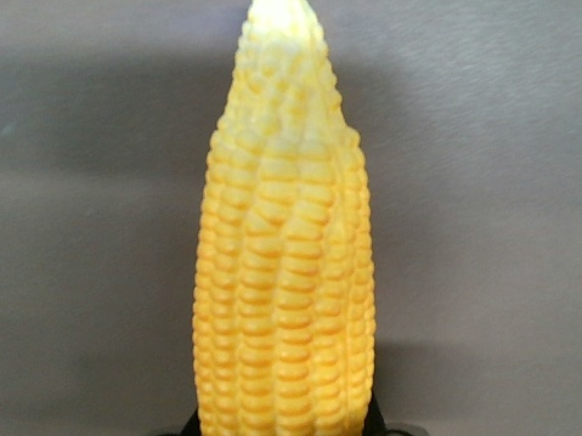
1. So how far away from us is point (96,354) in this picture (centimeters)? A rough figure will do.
15 cm
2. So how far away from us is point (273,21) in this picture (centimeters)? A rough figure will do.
10 cm
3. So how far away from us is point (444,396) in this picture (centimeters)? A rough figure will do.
15 cm
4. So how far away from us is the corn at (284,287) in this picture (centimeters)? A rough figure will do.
10 cm
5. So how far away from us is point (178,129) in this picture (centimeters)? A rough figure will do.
13 cm
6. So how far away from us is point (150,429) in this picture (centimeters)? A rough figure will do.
16 cm
